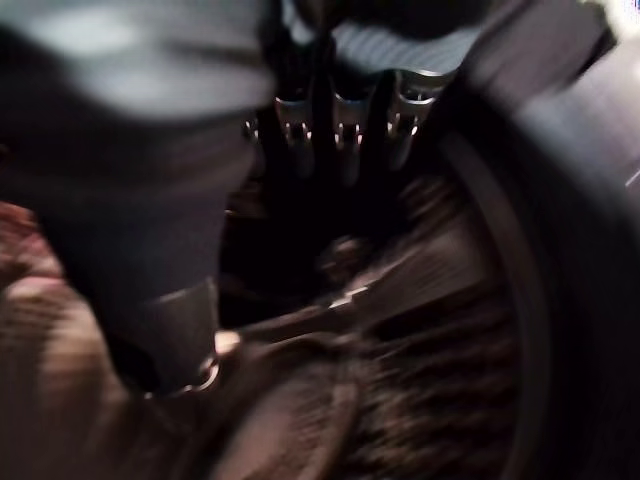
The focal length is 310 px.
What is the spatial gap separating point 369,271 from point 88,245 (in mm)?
86

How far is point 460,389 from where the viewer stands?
0.09m

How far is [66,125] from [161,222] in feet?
0.07

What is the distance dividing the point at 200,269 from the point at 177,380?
0.04 meters

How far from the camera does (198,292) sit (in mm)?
77

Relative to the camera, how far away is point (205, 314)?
8.3 centimetres

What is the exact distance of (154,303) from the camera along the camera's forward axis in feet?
0.23

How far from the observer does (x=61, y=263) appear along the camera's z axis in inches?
2.61

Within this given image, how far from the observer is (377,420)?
3.98 inches

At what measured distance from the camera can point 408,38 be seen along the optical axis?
6.5 cm

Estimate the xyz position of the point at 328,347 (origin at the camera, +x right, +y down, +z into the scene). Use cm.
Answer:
(0.9, 3.5, 11.9)

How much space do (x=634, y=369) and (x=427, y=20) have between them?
0.379ft

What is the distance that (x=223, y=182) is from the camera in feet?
0.21

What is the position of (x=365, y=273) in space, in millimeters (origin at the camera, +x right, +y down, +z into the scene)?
(23, 7, 118)

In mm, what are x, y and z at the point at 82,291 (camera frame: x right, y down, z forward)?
(-49, 8, 70)

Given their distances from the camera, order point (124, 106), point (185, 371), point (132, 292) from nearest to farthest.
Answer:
point (124, 106) → point (132, 292) → point (185, 371)

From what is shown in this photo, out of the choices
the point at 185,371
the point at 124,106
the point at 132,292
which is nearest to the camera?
the point at 124,106

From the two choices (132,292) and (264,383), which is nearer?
(132,292)

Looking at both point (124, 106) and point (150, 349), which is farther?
point (150, 349)

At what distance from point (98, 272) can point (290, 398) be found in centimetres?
7.8

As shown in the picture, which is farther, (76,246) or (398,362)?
(398,362)

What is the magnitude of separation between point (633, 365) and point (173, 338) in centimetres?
13.5

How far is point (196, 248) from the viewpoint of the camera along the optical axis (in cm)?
7.0
